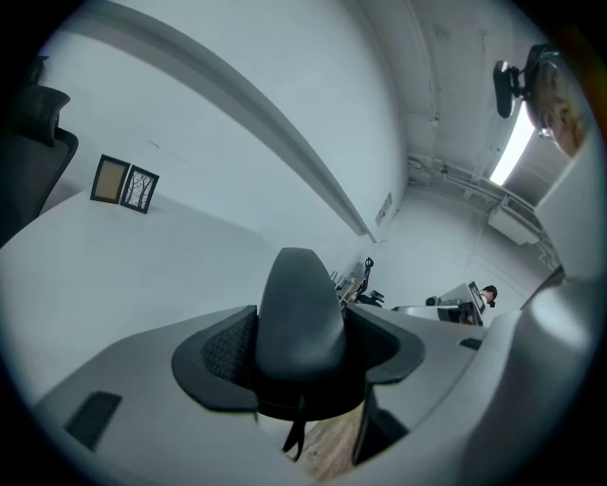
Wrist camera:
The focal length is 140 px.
Find the distance between the spot at 269,213 and the camera.
Answer: 104.9 cm
Find the distance between the spot at 377,179 and the camera.
Answer: 156.5 cm
Find the distance between the spot at 343,211 and the camera.
Answer: 165.4 cm
Find the distance between the spot at 327,245 and the camera.
Answer: 177.6 cm
Find the distance between the spot at 354,158 and the camera.
Answer: 112.7 cm
